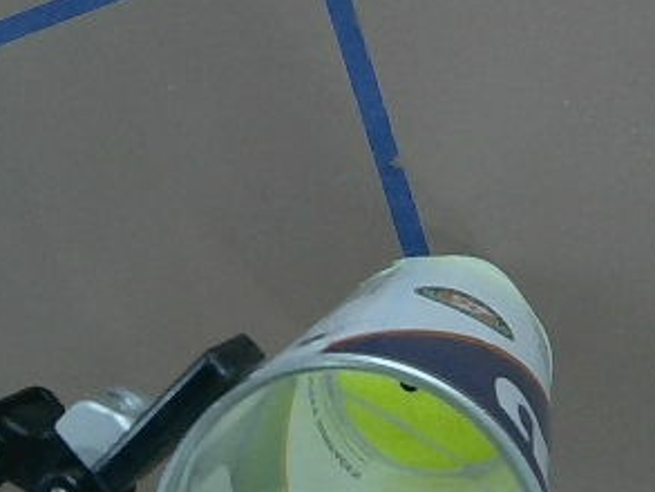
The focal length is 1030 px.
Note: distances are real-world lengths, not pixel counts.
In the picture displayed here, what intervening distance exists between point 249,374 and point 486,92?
202 mm

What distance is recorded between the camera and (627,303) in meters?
0.389

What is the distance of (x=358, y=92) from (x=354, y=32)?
23 millimetres

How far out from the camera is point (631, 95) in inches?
14.99

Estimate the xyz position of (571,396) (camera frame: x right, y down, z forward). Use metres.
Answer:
(0.090, 0.055, 0.396)

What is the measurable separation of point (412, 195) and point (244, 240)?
69 millimetres

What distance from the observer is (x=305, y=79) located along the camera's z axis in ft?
1.319

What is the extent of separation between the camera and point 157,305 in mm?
423

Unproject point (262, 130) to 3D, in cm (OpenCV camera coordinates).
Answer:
(-2.6, -4.6, 40.7)

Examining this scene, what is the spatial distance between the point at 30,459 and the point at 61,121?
0.758 ft

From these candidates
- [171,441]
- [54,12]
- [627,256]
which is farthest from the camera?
[54,12]

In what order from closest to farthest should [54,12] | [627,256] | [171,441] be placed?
[171,441] → [627,256] → [54,12]

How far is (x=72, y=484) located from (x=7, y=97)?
25.5 centimetres

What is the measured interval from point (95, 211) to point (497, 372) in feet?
0.767

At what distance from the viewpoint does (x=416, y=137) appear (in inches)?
15.60

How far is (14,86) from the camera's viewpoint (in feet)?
1.394

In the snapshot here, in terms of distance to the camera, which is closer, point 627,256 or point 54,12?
point 627,256

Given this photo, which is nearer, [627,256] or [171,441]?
[171,441]

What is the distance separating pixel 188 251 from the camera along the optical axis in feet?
1.372

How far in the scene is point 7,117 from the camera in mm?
427

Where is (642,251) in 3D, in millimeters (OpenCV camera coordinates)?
(114, 1, 386)

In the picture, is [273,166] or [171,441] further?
[273,166]

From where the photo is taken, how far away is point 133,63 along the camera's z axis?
0.414m
